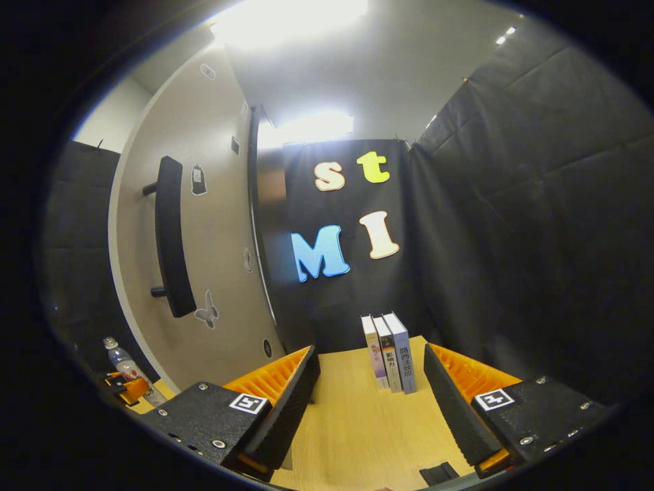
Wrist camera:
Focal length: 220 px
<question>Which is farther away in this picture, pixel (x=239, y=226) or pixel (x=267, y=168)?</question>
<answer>Pixel (x=267, y=168)</answer>
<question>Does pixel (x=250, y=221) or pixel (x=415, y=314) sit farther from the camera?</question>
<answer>Pixel (x=415, y=314)</answer>
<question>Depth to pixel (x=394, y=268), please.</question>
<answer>Approximately 105.0 centimeters</answer>
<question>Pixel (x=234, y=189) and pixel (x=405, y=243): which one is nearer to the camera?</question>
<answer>Pixel (x=234, y=189)</answer>
